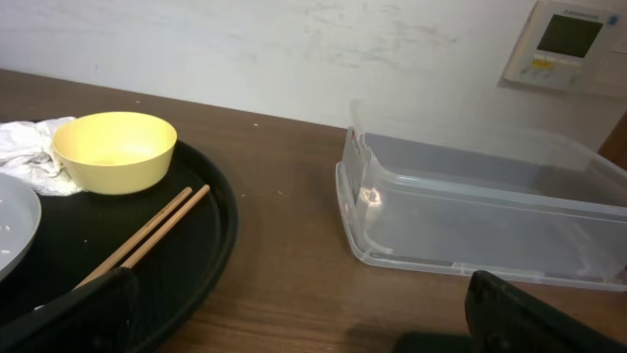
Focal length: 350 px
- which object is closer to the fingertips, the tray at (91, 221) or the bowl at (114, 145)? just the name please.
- the tray
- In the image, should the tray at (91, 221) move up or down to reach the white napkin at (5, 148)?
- up
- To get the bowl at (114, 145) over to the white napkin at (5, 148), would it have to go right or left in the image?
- left
